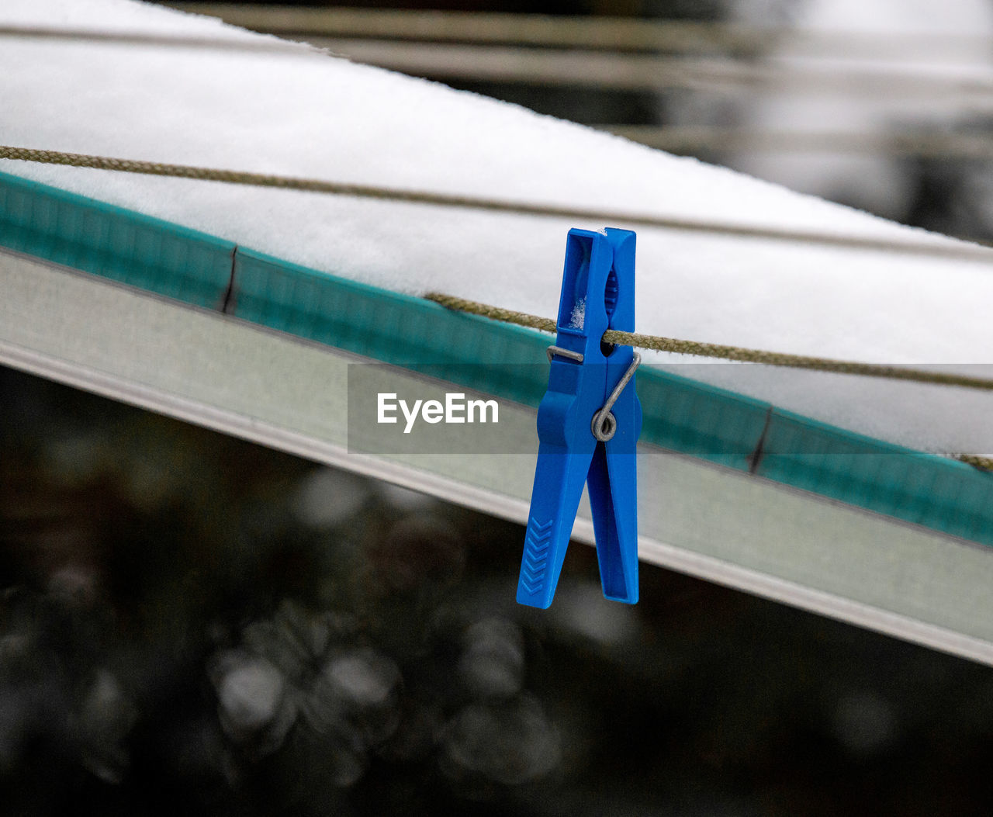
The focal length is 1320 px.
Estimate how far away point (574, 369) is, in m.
0.253
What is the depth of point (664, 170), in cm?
36.6
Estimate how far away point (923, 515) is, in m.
0.320
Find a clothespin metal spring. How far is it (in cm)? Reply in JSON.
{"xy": [603, 415], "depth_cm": 25.9}
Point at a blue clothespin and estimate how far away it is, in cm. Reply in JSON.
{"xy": [589, 423], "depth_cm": 25.9}
